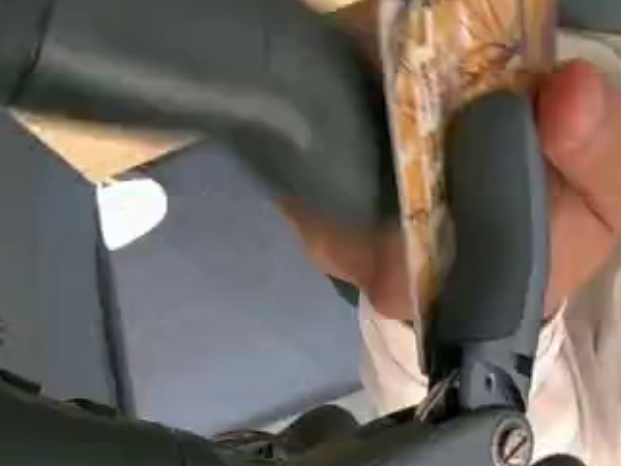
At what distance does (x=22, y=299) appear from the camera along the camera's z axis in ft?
4.372

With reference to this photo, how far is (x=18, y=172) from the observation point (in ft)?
4.762

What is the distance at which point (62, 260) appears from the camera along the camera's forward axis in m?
1.444

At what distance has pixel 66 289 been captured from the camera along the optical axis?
1.420 meters

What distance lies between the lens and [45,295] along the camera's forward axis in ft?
4.415

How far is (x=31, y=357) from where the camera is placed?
1.293 m
